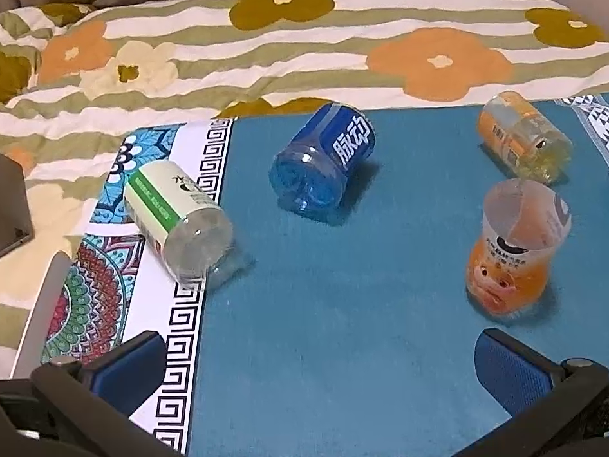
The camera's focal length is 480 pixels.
Check this for me: is the blue cup at pixel (309, 176) narrower than 0.071 metres? Return a boolean. True
Determine whether the blue cup at pixel (309, 176) is down or up from the teal cloth at pixel (335, 356) in the image. Up.
